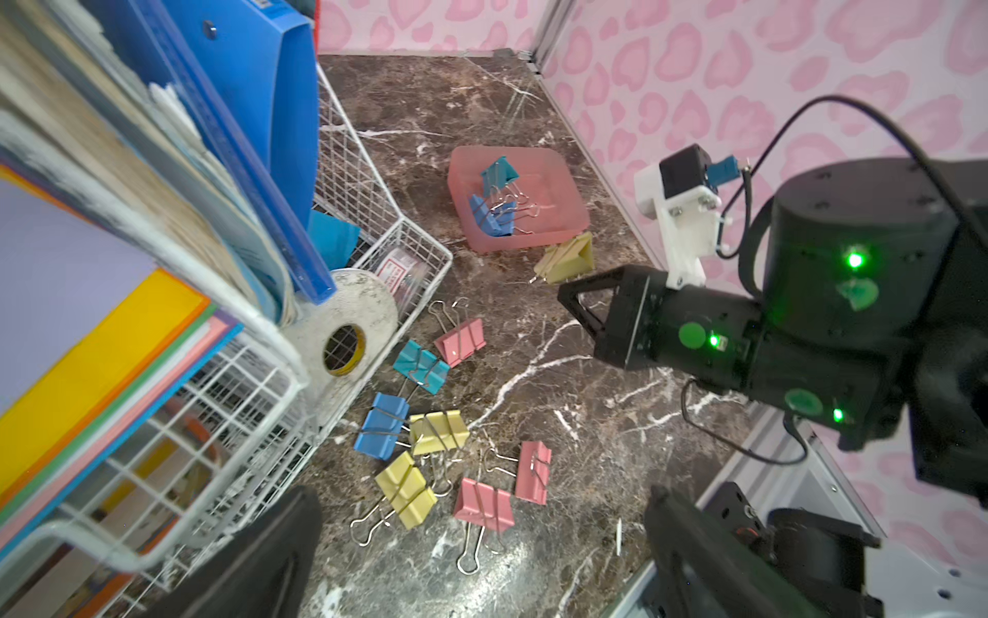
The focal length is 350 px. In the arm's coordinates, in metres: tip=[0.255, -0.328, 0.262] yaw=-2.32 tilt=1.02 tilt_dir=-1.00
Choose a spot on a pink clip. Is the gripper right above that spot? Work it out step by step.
Pink clip: at (485, 511)
Where the gripper would land: (379, 508)
Error right in the image ≈ 0.091 m
Error up in the image ≈ -0.003 m
Image right, in the arm's axes = (cos(yaw), sin(yaw)) = (cos(-2.32), sin(-2.32)) = (-0.681, -0.732)
Image up, in the arm's axes = (-sin(yaw), cos(yaw)) = (0.732, -0.681)
Move = error right × image right + error up × image up = 0.091 × (-0.681, -0.732) + (-0.003) × (0.732, -0.681) = (-0.064, -0.065) m
Target = tip + move = (0.255, -0.328) + (-0.064, -0.065) = (0.191, -0.393) m
Length of the move = √((-0.064)² + (-0.065)²) = 0.091 m
Lined up (within 0.02 m)? 0.091 ≥ 0.02, so no
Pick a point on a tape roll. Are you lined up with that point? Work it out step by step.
Tape roll: at (341, 318)
Where the gripper would land: (379, 508)
Error right in the image ≈ -0.055 m
Error up in the image ≈ 0.122 m
Image right, in the arm's axes = (cos(yaw), sin(yaw)) = (cos(-2.32), sin(-2.32)) = (-0.681, -0.732)
Image up, in the arm's axes = (-sin(yaw), cos(yaw)) = (0.732, -0.681)
Move = error right × image right + error up × image up = -0.055 × (-0.681, -0.732) + 0.122 × (0.732, -0.681) = (0.127, -0.043) m
Target = tip + move = (0.255, -0.328) + (0.127, -0.043) = (0.382, -0.371) m
Length of the move = √(0.127² + (-0.043)²) = 0.134 m
Lined up (within 0.02 m)? 0.134 ≥ 0.02, so no
